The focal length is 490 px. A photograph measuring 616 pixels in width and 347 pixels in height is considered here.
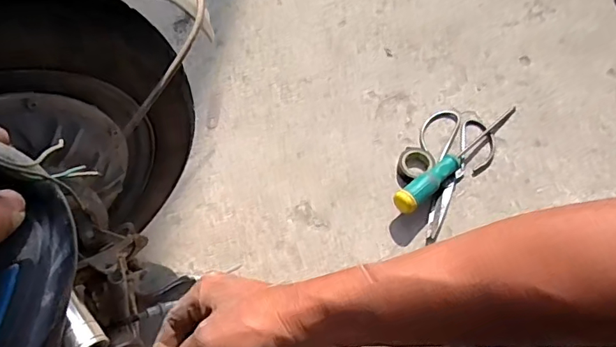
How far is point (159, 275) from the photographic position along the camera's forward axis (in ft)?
1.922

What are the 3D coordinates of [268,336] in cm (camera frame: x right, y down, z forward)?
(-2.6, 10.6, 32.1)

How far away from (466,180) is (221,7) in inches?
18.24

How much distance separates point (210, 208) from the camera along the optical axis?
633 millimetres

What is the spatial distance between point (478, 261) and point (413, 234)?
0.341 meters

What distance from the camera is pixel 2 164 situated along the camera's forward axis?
22.4 centimetres

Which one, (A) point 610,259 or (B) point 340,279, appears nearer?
(A) point 610,259

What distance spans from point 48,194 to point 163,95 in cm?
16.9

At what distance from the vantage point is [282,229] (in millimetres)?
622

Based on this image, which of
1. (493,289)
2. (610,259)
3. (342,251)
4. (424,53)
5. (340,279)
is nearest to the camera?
(610,259)

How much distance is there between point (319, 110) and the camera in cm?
70.2

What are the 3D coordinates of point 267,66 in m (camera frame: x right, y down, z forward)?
(-0.061, -0.160, 0.737)

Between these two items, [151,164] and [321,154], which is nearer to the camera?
[151,164]

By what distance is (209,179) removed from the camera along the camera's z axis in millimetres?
650

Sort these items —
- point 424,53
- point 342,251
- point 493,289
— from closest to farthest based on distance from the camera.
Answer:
point 493,289 < point 342,251 < point 424,53

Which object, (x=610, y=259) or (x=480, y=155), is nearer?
(x=610, y=259)

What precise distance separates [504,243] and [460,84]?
491 mm

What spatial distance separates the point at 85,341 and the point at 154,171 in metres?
0.188

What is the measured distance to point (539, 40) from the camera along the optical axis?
74.9cm

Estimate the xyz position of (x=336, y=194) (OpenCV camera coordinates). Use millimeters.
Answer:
(37, 28, 645)

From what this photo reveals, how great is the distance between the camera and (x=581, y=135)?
668mm

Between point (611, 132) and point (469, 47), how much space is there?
0.750ft

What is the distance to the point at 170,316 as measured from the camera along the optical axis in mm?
374
